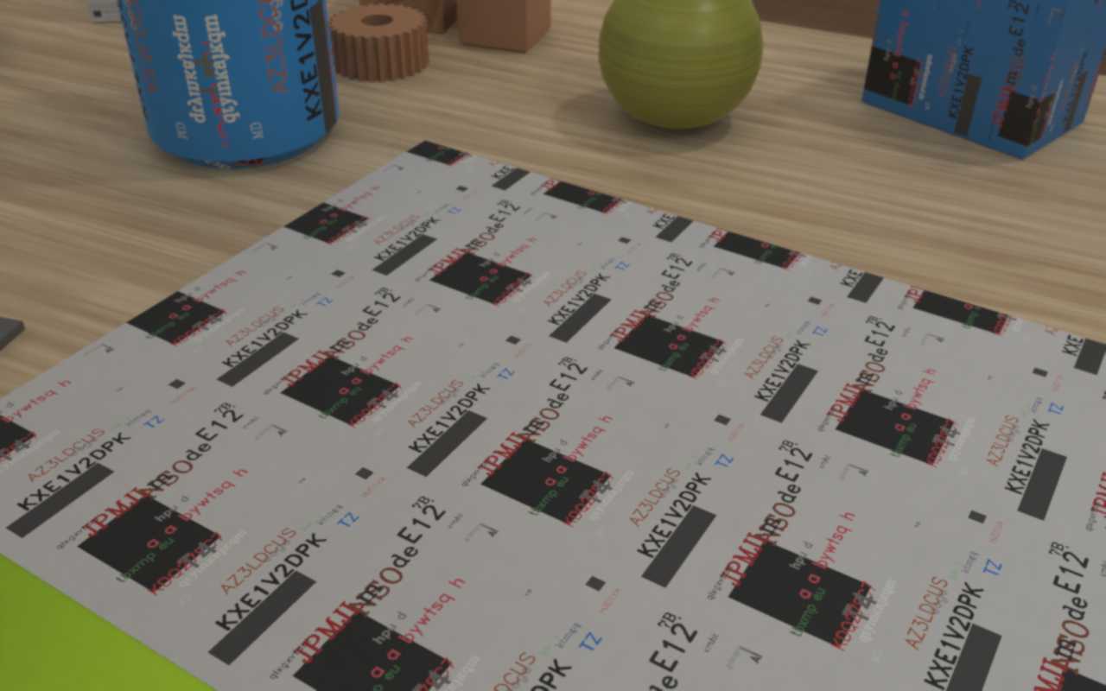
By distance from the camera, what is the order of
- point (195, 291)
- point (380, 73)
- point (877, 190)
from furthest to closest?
1. point (380, 73)
2. point (877, 190)
3. point (195, 291)

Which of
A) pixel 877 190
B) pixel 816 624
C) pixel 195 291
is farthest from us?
pixel 877 190

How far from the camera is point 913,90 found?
408 millimetres

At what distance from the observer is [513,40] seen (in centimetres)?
46.4

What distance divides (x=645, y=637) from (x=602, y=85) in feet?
0.908

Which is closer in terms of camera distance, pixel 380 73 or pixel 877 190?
pixel 877 190

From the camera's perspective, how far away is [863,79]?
44.6 cm

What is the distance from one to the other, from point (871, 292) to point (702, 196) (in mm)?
73

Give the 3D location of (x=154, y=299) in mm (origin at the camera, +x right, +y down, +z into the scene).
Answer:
(-115, -13, 315)

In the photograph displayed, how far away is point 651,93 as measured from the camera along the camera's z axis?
0.381 metres

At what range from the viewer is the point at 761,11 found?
9.011 ft

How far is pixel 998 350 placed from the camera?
296mm

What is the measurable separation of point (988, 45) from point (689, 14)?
10.6cm

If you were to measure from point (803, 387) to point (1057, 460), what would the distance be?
0.204 ft

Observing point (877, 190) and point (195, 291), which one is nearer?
point (195, 291)

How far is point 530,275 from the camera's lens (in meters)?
0.325

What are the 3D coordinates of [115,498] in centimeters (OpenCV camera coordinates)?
(-10.0, 3.5, 24.8)

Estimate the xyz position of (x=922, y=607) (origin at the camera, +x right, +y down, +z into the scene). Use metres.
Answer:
(0.076, 0.054, 0.224)

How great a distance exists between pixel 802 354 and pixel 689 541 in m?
0.078

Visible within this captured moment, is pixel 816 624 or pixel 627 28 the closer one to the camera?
pixel 816 624

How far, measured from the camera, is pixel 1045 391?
282 mm

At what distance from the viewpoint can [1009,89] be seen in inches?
14.98

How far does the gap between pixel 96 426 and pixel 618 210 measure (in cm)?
17.3
